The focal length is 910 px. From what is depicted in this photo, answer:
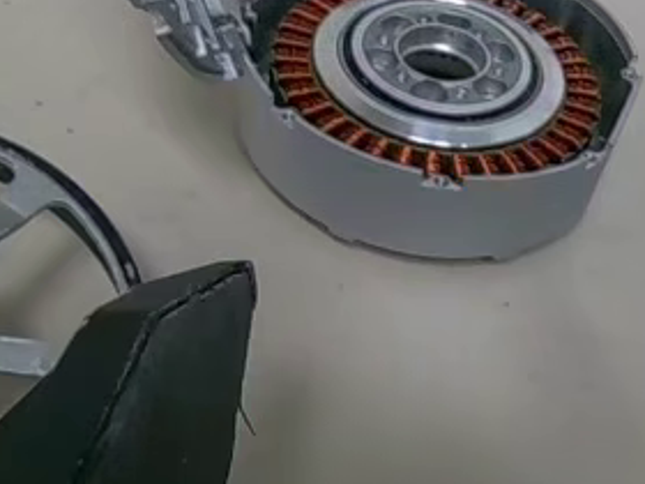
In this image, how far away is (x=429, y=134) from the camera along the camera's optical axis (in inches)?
6.75

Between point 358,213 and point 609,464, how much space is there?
64 millimetres

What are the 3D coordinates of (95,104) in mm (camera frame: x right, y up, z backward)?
(-46, 28, -191)

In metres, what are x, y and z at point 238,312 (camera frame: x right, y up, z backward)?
(-0.009, -0.008, -0.103)

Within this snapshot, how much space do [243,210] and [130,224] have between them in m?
0.021

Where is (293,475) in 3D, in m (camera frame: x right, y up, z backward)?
(-0.004, -0.037, -0.148)

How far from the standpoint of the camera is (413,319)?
0.561 feet

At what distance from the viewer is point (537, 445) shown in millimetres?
157

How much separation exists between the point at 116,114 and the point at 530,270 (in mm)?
90

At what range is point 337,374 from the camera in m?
0.161

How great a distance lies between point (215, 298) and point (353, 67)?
9.8cm

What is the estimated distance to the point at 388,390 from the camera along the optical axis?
0.161 meters

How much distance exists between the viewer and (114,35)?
204mm

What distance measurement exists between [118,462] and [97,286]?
0.094 meters

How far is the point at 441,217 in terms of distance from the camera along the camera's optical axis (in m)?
0.169

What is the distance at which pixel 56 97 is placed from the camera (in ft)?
0.626

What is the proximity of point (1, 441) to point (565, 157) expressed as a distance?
0.129 metres

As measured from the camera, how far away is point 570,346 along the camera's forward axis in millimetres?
171
